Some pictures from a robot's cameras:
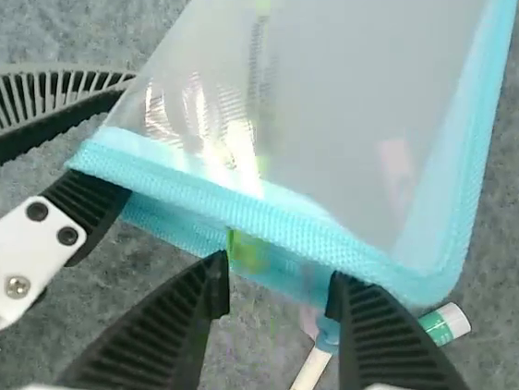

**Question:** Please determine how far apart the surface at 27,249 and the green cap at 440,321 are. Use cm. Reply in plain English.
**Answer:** From the surface at 27,249 to the green cap at 440,321 it is 22.4 cm.

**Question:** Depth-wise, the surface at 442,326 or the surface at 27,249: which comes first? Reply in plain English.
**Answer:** Between the surface at 442,326 and the surface at 27,249, the one closer to the camera is the surface at 27,249.

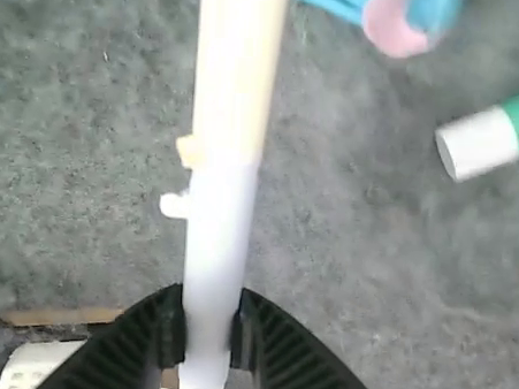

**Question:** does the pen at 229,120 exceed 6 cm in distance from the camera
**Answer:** yes

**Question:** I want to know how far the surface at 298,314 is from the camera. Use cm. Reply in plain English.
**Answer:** From the viewpoint of this photo, the surface at 298,314 is 23.1 cm away.

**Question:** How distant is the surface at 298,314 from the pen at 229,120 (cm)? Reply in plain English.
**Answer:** The direct distance between the pen at 229,120 and the surface at 298,314 works out to 15.5 cm.

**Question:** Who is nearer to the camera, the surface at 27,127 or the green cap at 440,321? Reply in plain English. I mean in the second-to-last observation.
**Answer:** Checking the surface at 27,127 against the green cap at 440,321, the one with less depth is the surface at 27,127.

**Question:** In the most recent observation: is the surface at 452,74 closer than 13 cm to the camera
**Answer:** no

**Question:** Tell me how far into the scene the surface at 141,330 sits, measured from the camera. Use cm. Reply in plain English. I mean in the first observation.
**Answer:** The distance from the camera to the surface at 141,330 comes out to 9.5 cm.

